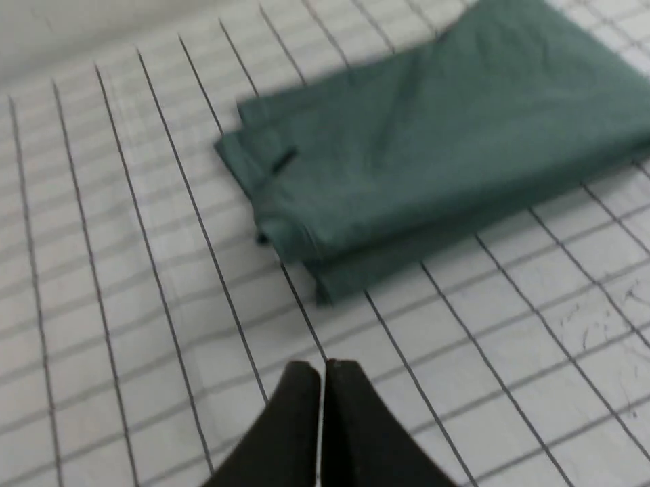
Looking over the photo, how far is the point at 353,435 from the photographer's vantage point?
0.086 metres

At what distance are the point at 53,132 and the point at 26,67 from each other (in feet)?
0.342

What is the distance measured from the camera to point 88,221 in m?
0.538

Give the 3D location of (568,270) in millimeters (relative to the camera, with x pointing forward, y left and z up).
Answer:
(440, -173, -20)

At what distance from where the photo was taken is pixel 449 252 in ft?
1.521

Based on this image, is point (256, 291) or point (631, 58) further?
point (631, 58)

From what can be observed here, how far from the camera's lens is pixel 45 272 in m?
0.508

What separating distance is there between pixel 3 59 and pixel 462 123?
1.619 feet

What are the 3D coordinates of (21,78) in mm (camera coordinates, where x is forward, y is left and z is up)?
(673, 336, 183)

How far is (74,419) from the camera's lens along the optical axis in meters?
0.420

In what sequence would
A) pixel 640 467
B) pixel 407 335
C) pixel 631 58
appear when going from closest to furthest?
pixel 640 467 → pixel 407 335 → pixel 631 58

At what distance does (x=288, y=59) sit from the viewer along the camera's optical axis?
0.642 m

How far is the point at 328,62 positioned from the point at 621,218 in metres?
0.320

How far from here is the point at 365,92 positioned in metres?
0.543

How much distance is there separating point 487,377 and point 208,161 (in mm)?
317

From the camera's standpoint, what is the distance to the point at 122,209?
1.778ft

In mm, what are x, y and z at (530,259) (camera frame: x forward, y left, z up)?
(450, -149, -12)

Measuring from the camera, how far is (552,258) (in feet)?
1.472

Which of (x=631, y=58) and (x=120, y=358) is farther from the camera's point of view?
(x=631, y=58)

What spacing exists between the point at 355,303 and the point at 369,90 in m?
0.203

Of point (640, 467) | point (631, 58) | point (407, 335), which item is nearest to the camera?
point (640, 467)

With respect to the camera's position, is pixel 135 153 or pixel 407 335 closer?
pixel 407 335

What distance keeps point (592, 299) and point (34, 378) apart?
400mm
